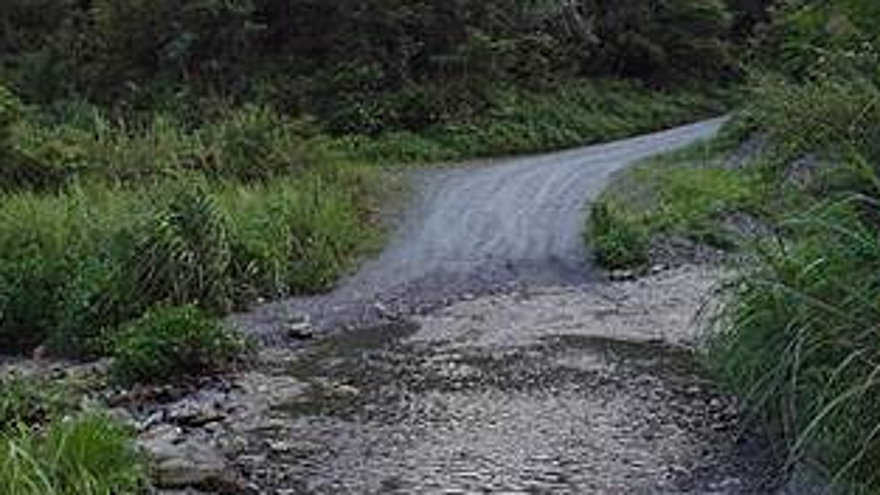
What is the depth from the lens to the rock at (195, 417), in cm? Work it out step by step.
Edges: (165, 416), (226, 416)
Physical size parallel to the image plane: about 33.1 cm
Size in pixels = 226 - 165 = 61 px
Focal length: about 1100 px
Distance from the camera = focal length * physical size / size in pixels = 1100 * 33.1 / 61 = 596.9 cm
